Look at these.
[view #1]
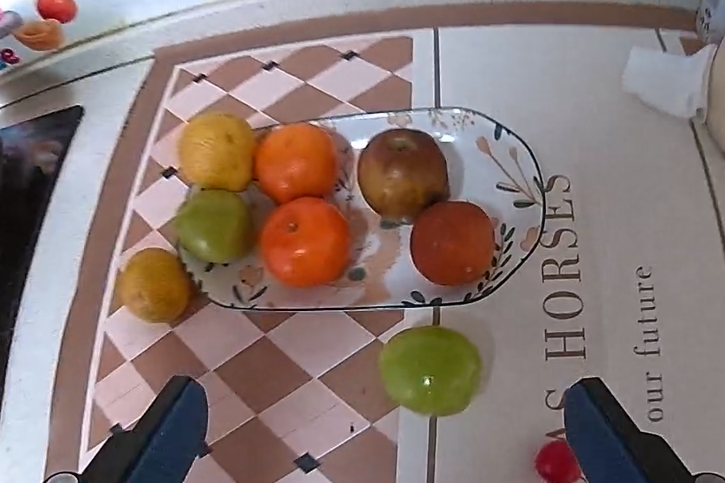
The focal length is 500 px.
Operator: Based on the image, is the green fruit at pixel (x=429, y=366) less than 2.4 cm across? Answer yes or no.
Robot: No
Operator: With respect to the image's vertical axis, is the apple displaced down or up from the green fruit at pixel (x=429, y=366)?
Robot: up
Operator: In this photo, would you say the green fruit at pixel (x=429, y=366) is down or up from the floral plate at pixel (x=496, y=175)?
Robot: down
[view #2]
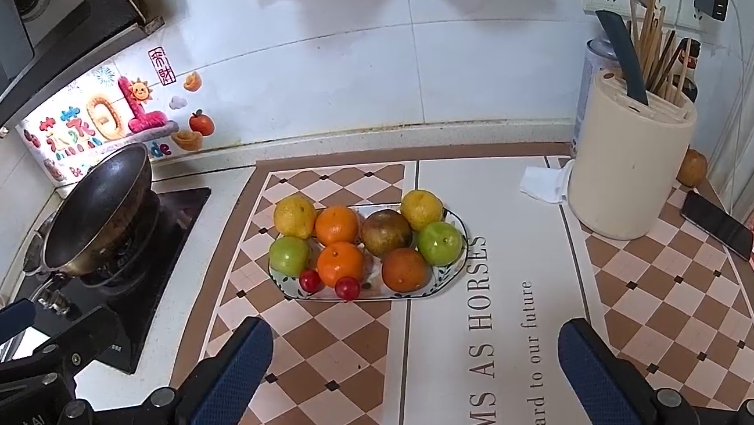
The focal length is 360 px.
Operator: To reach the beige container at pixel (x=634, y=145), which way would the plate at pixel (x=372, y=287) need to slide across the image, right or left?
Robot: right
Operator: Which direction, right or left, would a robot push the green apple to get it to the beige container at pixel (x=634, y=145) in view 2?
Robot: right
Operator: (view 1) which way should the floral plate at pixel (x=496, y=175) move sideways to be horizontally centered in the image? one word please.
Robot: left
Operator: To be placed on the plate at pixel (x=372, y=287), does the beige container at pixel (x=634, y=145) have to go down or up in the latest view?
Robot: down
